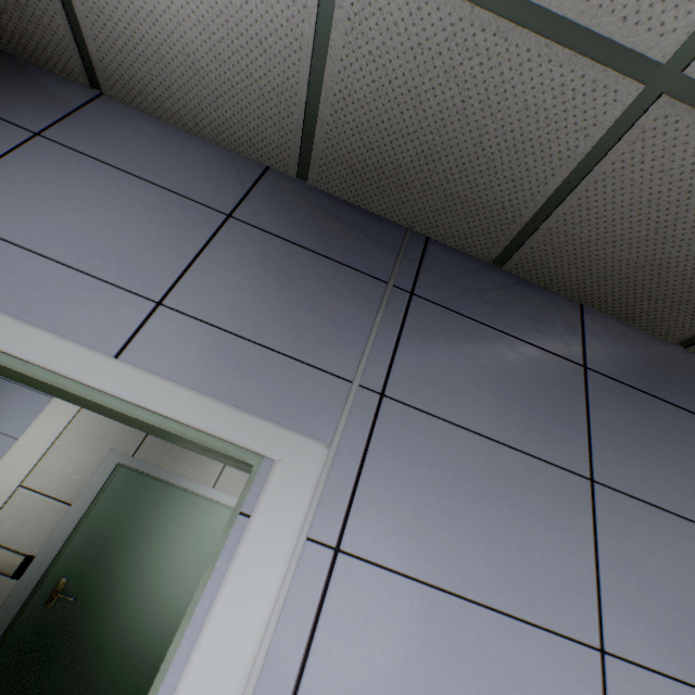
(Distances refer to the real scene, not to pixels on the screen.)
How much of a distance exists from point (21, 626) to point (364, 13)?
4.79 metres

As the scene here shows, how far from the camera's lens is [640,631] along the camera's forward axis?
1037 mm

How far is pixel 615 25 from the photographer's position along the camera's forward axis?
0.93m

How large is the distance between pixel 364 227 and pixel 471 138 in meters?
0.54

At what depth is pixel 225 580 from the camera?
2.79ft

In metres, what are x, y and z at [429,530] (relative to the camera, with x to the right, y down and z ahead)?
(0.24, 0.54, 1.03)

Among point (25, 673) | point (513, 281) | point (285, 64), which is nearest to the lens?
point (285, 64)

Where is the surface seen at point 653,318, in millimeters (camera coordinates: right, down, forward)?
(1431, -135, 1627)

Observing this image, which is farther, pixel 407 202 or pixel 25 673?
pixel 25 673

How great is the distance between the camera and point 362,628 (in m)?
0.88

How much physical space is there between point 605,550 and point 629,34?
152 centimetres

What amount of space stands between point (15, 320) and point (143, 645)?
11.5 ft

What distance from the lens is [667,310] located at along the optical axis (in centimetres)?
157

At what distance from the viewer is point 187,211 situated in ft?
4.53

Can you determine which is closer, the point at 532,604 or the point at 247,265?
the point at 532,604

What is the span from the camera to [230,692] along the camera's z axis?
2.49 ft

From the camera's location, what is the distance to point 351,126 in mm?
1355

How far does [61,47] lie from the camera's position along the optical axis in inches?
57.6

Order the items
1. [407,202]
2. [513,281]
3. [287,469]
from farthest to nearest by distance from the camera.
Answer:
1. [513,281]
2. [407,202]
3. [287,469]

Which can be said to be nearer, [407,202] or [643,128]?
[643,128]

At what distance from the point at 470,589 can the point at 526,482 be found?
0.39 m

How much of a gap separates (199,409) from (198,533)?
3.24 meters

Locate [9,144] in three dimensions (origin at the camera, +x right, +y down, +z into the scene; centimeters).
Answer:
(-129, -77, 133)
